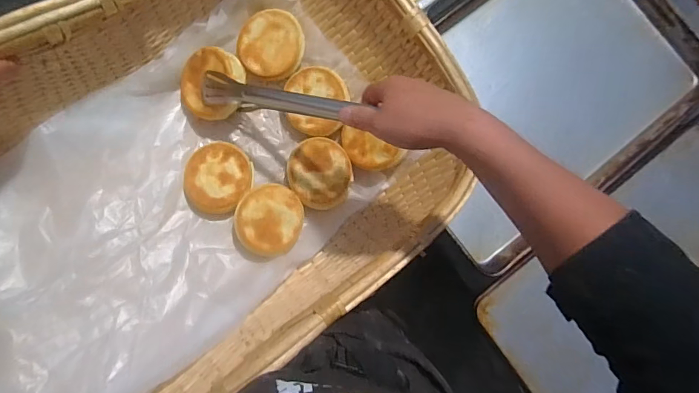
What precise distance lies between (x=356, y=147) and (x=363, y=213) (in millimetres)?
105

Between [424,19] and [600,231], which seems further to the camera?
[424,19]

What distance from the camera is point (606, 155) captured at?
82.1 cm

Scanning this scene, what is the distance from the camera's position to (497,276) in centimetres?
75.2

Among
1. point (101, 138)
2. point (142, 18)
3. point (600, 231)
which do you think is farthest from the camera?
point (101, 138)

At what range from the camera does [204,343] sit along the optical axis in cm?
55.8

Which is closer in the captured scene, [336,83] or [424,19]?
[424,19]

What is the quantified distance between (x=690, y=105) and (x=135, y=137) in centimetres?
96.3

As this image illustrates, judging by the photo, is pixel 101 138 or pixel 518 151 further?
pixel 101 138

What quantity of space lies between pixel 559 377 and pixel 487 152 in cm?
55.4

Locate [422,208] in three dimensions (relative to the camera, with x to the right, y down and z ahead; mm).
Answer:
(104, 15, 627)

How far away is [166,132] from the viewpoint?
2.031ft

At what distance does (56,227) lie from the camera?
0.546 meters

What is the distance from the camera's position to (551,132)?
2.719 feet

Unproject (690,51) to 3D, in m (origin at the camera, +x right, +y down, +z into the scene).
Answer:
(0.642, -0.276, 0.845)

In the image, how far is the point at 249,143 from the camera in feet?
2.201

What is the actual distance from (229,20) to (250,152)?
0.667 ft

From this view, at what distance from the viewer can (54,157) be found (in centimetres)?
55.4

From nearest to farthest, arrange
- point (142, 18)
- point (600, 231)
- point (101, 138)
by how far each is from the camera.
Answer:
point (600, 231) → point (142, 18) → point (101, 138)

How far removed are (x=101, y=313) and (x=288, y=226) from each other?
0.273 metres

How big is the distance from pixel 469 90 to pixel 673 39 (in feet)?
1.888

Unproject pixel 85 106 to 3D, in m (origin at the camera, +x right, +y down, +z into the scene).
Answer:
(-0.370, -0.126, 0.568)

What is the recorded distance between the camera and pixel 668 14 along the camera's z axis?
84.2 cm
